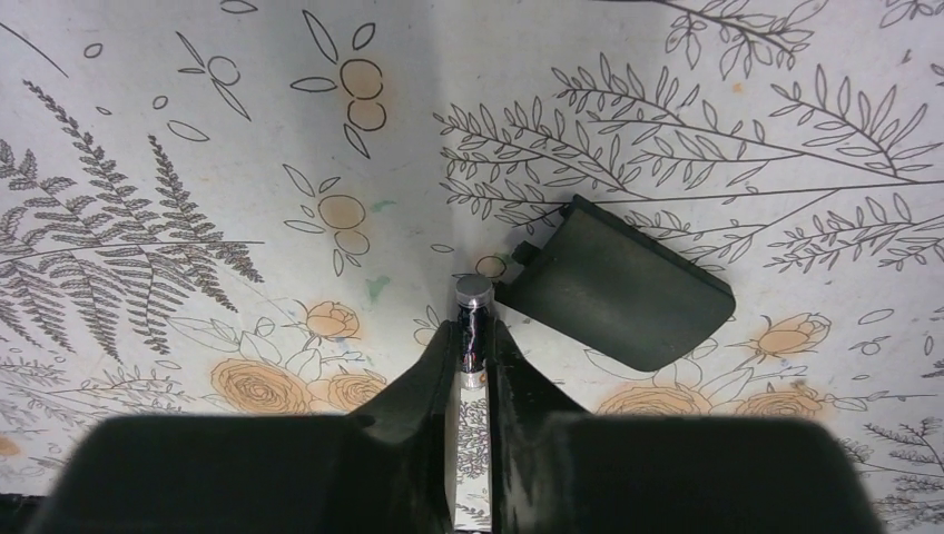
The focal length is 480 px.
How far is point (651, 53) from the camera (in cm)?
9.6
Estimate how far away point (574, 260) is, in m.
0.12
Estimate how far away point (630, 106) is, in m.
0.10
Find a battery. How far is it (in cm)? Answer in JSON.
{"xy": [473, 286], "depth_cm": 13.2}
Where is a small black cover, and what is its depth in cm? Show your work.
Location: (605, 286)
Edges: (524, 241), (711, 334)
Span in pixels = √((711 − 524)² + (334 − 241)²) = 209 px
Real span ≈ 5.9 cm
Depth = focal length × real span / span in pixels = 480 × 5.9 / 209 = 13.6 cm
